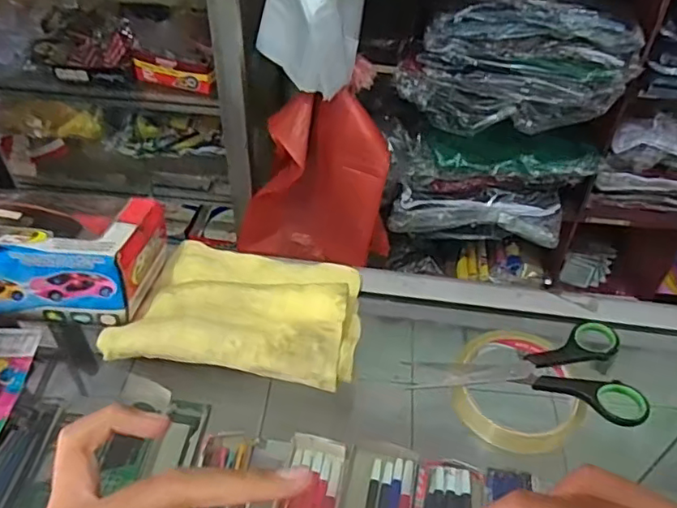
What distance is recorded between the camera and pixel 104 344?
39.1cm

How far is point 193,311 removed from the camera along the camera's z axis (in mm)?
410

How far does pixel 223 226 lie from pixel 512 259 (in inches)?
29.17

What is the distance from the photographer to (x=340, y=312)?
0.41m

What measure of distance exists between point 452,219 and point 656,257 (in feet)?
1.71

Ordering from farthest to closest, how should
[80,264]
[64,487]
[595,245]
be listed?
1. [595,245]
2. [80,264]
3. [64,487]

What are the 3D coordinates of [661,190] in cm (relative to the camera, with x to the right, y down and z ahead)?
(68.3, -13.5, 120.6)

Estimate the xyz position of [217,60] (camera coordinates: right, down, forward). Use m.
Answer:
(-0.202, -0.323, 0.975)

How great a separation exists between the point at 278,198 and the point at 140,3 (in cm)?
51.7

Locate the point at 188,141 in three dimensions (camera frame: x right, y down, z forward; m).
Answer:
(-0.332, -0.249, 1.297)

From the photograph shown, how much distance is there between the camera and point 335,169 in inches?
44.84

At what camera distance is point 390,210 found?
1.21 m

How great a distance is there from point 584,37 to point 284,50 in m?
0.51

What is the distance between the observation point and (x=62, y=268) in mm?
380

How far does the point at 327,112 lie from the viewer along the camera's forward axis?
1091 mm

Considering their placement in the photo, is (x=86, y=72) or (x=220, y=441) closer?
(x=220, y=441)

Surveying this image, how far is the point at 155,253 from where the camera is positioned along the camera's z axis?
446mm

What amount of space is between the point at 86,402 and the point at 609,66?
943 millimetres

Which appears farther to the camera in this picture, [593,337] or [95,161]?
[95,161]

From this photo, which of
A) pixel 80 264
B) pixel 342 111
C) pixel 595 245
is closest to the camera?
pixel 80 264

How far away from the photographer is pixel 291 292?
0.42 m

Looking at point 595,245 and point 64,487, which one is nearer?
point 64,487

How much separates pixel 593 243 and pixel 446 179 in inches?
25.14
